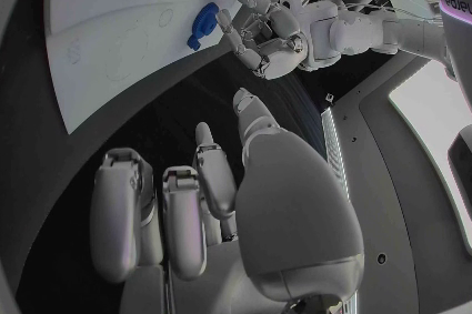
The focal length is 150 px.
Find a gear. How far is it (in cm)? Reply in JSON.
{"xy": [201, 24], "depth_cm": 21.5}
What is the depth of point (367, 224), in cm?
117.2
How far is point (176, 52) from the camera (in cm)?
23.1
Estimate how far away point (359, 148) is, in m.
1.73
